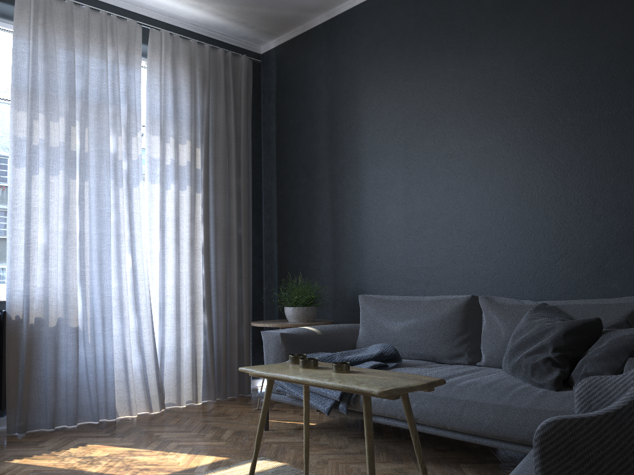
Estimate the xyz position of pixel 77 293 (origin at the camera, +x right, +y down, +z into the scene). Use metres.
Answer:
(-1.56, 0.37, 3.70)

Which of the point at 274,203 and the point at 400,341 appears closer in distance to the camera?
the point at 400,341

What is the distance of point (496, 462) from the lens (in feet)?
8.82

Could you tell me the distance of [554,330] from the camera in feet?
7.75

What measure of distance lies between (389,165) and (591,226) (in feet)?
4.77

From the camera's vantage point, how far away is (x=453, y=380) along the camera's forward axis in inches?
103

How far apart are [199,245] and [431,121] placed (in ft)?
6.28

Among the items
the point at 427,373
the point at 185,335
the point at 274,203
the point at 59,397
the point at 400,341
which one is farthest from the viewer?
the point at 274,203

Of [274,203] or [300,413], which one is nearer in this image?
[300,413]

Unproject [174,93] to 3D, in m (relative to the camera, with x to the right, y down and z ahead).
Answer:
(-1.07, -1.08, 4.29)

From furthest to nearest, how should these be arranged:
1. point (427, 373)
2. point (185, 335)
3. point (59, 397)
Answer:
point (185, 335), point (59, 397), point (427, 373)

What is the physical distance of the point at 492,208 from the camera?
11.0ft

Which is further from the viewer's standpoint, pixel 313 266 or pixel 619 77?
pixel 313 266

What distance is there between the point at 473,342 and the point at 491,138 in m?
1.22

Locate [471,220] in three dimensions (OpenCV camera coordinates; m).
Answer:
(0.94, -0.10, 3.46)

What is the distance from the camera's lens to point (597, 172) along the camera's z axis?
2936mm

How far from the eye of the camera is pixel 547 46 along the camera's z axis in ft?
10.4

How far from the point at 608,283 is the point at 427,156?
1.38 meters

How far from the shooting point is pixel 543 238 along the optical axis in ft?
10.3

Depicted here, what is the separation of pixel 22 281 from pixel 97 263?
1.55ft

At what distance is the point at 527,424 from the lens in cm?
214

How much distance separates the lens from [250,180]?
4.75 m

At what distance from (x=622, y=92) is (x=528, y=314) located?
1228 millimetres
